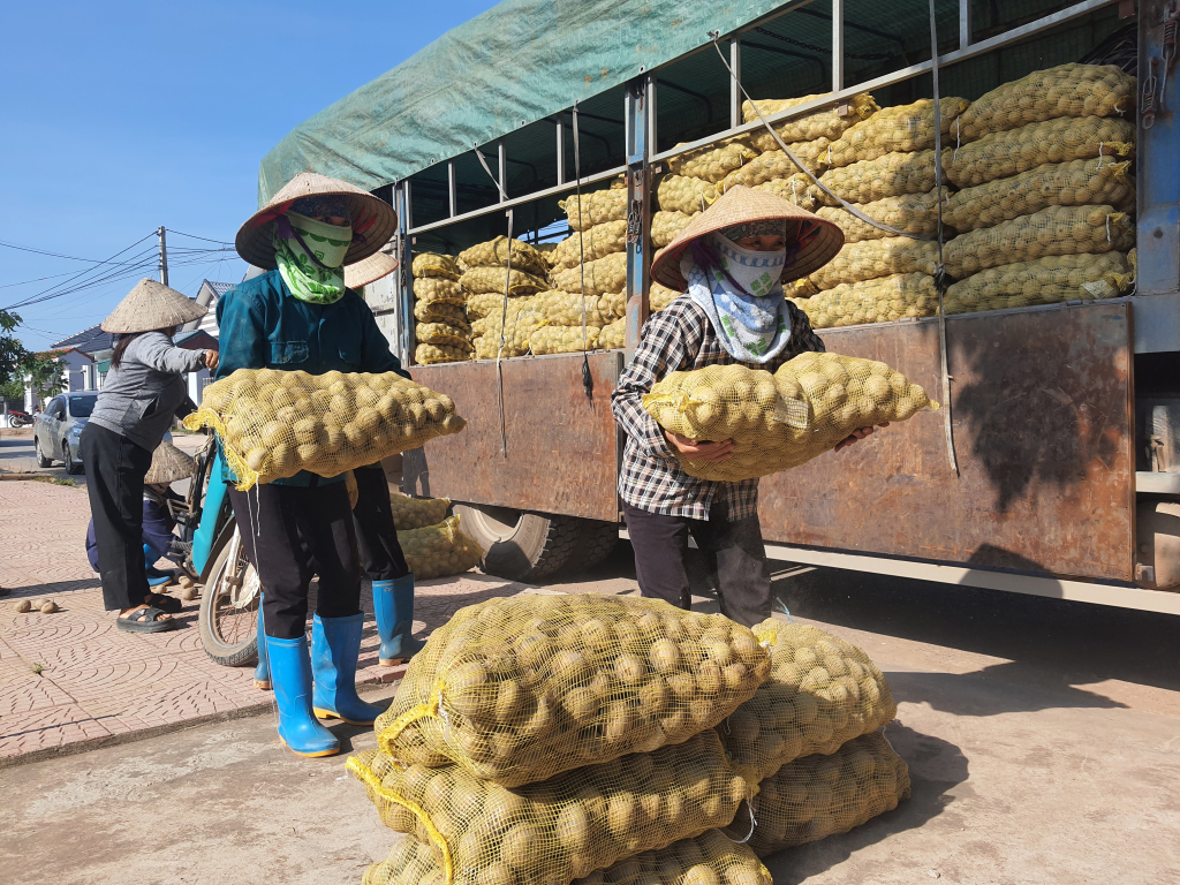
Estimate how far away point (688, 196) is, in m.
4.988
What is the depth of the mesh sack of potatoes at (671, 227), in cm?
507.4
